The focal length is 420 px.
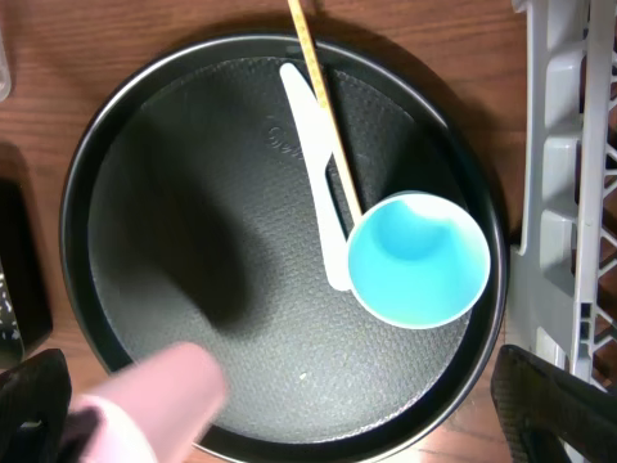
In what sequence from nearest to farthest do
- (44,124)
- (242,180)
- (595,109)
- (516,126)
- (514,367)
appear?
(514,367) < (595,109) < (516,126) < (242,180) < (44,124)

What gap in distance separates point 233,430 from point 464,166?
30.5 cm

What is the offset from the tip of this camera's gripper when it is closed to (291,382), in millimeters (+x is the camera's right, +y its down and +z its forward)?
(-9, 96, 267)

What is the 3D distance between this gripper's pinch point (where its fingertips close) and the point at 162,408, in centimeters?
18.3

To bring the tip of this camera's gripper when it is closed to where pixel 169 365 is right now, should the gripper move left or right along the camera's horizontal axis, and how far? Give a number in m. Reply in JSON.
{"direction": "left", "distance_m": 0.090}

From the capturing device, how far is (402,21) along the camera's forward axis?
0.934ft

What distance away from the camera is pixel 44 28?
0.333m

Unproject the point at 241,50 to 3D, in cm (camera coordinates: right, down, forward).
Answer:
(-4.9, -13.0, 29.7)

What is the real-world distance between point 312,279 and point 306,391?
102mm

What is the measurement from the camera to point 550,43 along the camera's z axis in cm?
22.1

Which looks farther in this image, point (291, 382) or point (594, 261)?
point (291, 382)

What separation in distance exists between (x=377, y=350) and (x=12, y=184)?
36.5cm

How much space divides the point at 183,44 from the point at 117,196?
0.454 ft

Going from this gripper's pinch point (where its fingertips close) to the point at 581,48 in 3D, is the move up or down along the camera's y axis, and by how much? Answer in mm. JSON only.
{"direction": "up", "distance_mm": 120}

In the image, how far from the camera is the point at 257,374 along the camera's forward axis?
366mm

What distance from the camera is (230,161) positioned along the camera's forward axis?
0.326 metres

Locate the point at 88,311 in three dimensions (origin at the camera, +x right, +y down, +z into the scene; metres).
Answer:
(-0.204, 0.074, 0.372)

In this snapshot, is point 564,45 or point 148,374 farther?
point 148,374

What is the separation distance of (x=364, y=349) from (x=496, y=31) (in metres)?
0.246

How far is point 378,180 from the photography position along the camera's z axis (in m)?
0.308

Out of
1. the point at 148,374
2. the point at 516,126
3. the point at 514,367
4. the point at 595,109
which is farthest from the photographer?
the point at 516,126

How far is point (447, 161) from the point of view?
292 millimetres

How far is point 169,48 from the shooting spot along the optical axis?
1.043 feet

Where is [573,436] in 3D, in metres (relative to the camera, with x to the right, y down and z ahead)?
(0.045, 0.035, 0.074)

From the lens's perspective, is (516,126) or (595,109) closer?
(595,109)

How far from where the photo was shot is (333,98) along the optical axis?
0.301 metres
